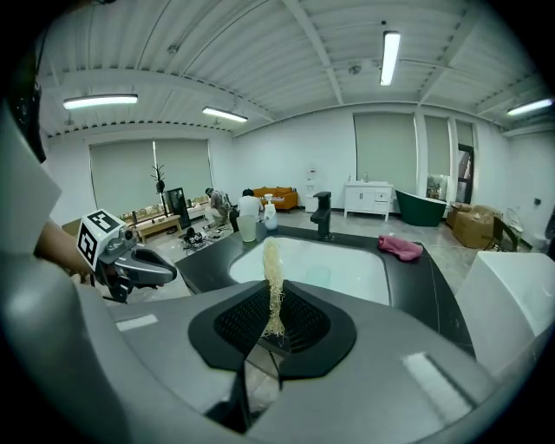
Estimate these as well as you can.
please estimate depth for the translucent teal cup at x=316, y=277 0.33 metres
How far off is the pale green cup at x=250, y=227 from whoever took this picture? 0.52 metres
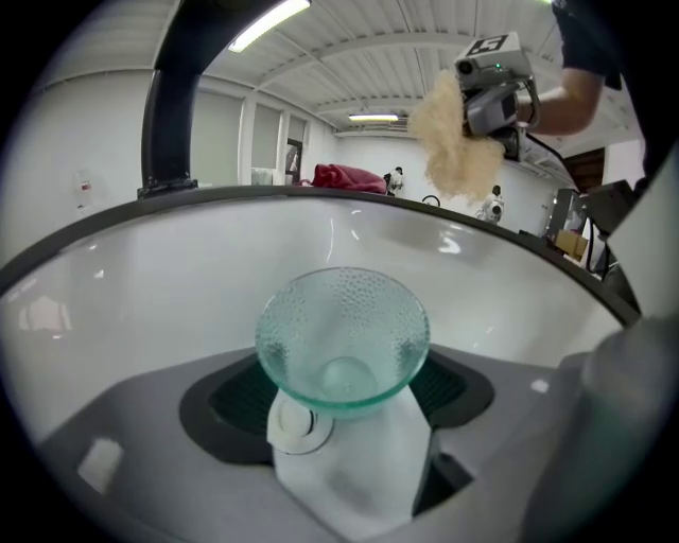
please estimate depth for point x=316, y=151 4.02 metres
How far off is point x=401, y=192 from whoever took this picture? 4.13 metres
